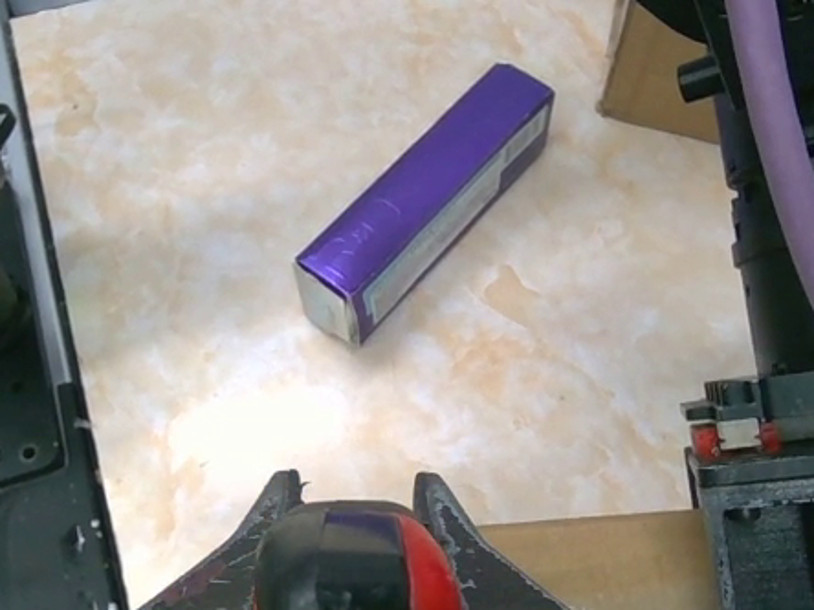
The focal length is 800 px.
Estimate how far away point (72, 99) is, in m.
0.519
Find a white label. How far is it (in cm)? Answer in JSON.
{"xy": [391, 284], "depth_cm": 42.5}
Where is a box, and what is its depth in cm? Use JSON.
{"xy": [649, 48], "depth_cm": 45.8}
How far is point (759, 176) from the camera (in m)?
0.208
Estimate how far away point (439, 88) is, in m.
0.525
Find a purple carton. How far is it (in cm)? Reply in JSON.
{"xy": [418, 207], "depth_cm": 42.1}
